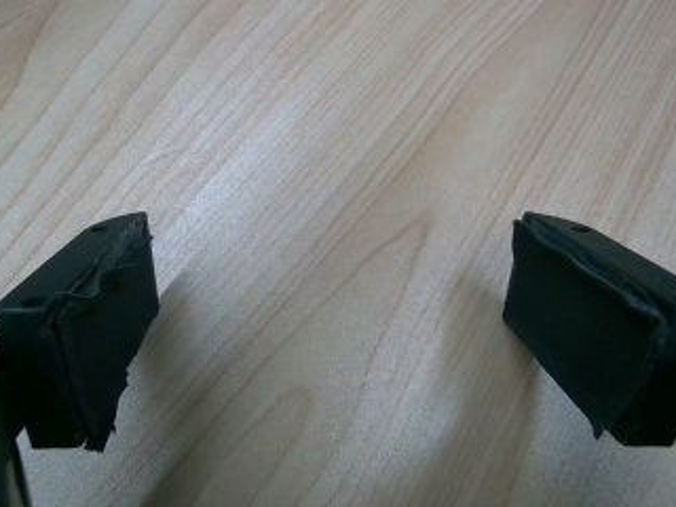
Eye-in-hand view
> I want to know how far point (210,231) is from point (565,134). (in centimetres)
9.6
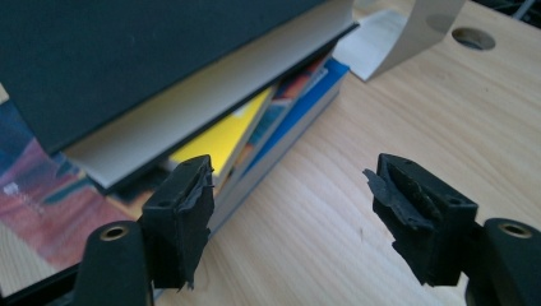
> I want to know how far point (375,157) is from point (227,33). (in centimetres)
15.5
